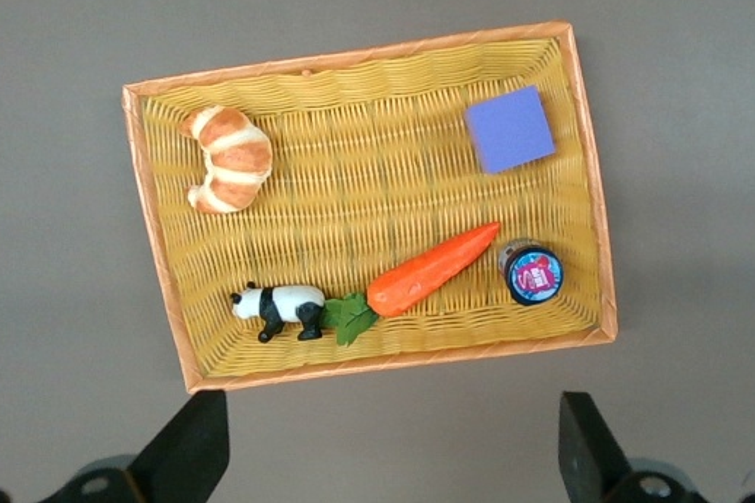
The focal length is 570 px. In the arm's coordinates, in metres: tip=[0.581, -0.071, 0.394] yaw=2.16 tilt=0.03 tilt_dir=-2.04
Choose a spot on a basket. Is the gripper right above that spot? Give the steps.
Basket: at (376, 180)
Going straight down, the gripper lands at: (425, 255)
Offset right in the image ≈ -0.046 m
Offset up in the image ≈ 0.072 m
Image right, in the arm's axes = (cos(yaw), sin(yaw)) = (cos(2.16), sin(2.16)) = (-0.556, 0.831)
Image up, in the arm's axes = (-sin(yaw), cos(yaw)) = (-0.831, -0.556)
Move = offset right * image right + offset up * image up = -0.046 * (-0.556, 0.831) + 0.072 * (-0.831, -0.556) = (-0.034, -0.078) m
New position = tip + move = (0.581, -0.071) + (-0.034, -0.078) = (0.547, -0.149) m
Distance to move = sqrt((-0.034)^2 + (-0.078)^2) = 0.085 m
Lined up (within 0.02 m)? 0.085 >= 0.02, so no
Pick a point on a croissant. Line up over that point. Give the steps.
Croissant: at (238, 147)
Going straight down, the gripper lands at: (425, 255)
Offset right in the image ≈ -0.162 m
Offset up in the image ≈ 0.103 m
Image right, in the arm's axes = (cos(yaw), sin(yaw)) = (cos(2.16), sin(2.16)) = (-0.556, 0.831)
Image up, in the arm's axes = (-sin(yaw), cos(yaw)) = (-0.831, -0.556)
Move = offset right * image right + offset up * image up = -0.162 * (-0.556, 0.831) + 0.103 * (-0.831, -0.556) = (0.004, -0.192) m
New position = tip + move = (0.581, -0.071) + (0.004, -0.192) = (0.585, -0.263) m
Distance to move = sqrt(0.004^2 + (-0.192)^2) = 0.192 m
Already lined up (within 0.02 m)? 0.192 >= 0.02, so no
